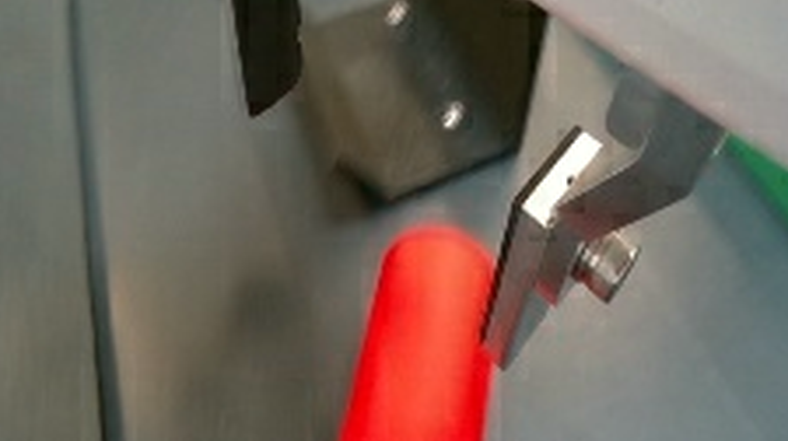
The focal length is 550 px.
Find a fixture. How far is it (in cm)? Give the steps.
Location: (401, 89)
Endpoints: (375, 1), (491, 160)
Span in pixels = sqrt((491 - 375)^2 + (160 - 1)^2) = 197 px
Physical span: about 11.9 cm
Distance from the camera = focal length * physical span / span in pixels = 550 * 11.9 / 197 = 33.2 cm
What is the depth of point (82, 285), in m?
0.252
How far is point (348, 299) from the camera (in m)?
0.258
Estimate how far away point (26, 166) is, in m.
0.266
